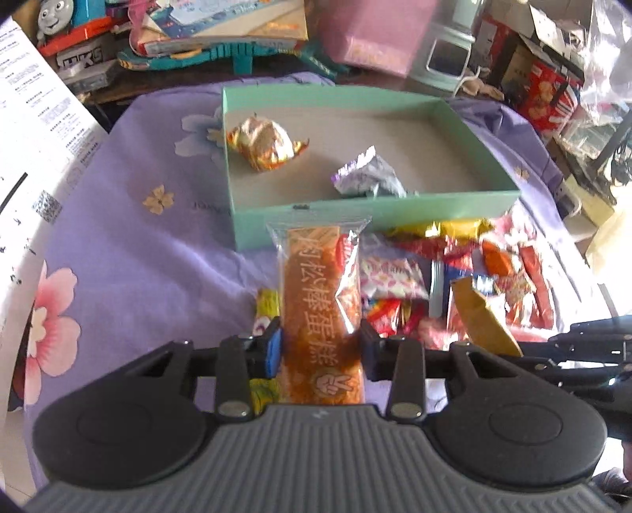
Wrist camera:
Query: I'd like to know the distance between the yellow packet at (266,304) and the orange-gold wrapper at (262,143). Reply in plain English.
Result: It comes to 0.185 m.
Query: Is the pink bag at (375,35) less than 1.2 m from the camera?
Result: yep
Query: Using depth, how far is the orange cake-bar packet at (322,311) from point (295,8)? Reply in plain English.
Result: Best guess: 0.585 m.
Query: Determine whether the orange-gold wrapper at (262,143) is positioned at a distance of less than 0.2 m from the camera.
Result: nope
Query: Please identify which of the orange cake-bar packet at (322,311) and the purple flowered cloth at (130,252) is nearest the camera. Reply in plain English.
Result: the orange cake-bar packet
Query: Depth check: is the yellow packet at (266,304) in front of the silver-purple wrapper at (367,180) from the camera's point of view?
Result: yep
